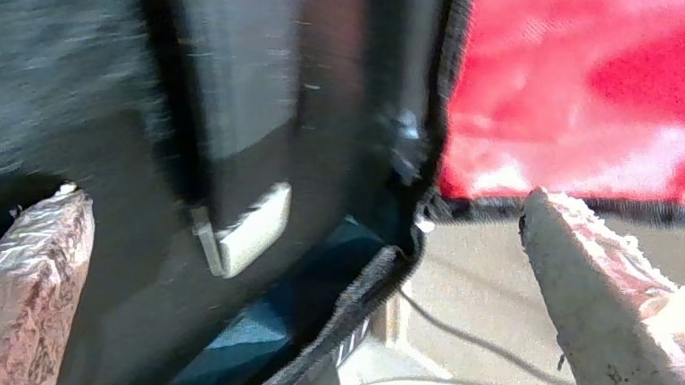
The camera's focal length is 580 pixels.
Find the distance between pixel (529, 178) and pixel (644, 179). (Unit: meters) About 0.044 m.
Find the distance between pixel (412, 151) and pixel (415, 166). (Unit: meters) About 0.010 m.
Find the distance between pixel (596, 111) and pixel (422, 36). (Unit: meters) About 0.091 m.
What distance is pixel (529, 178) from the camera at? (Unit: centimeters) I'd estimate 27.1 cm.
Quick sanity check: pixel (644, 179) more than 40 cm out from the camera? no
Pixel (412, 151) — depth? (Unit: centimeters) The depth is 23.3 cm.
